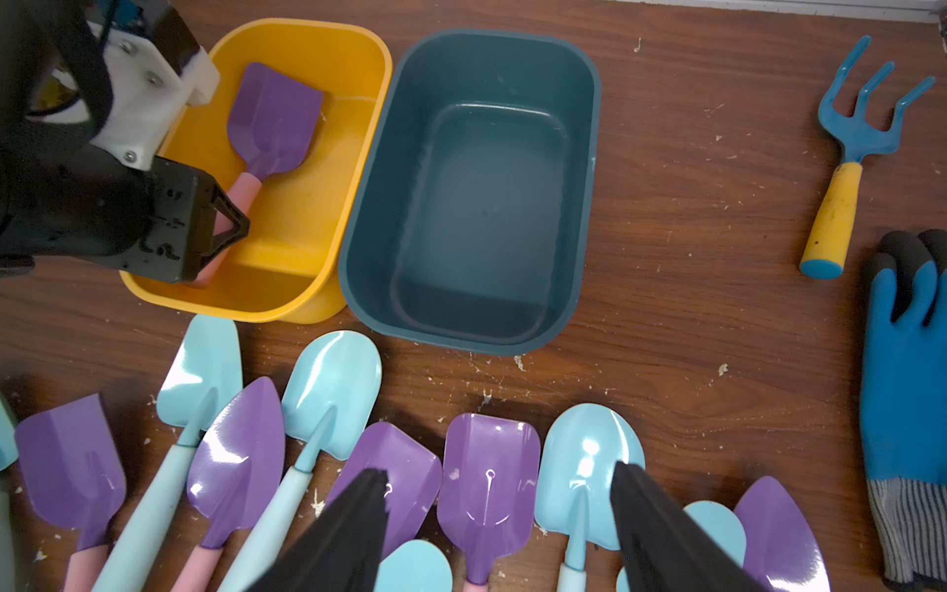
Query: How far must I translate sideways so my jaws align with the yellow box @ (277, 274)?
(a) 200mm left (b) 200mm right
Result: a
Query: Is the yellow box @ (277, 274) beyond where the jaws end up after a 350mm advance along their pointing direction?
(a) Yes (b) No
Result: b
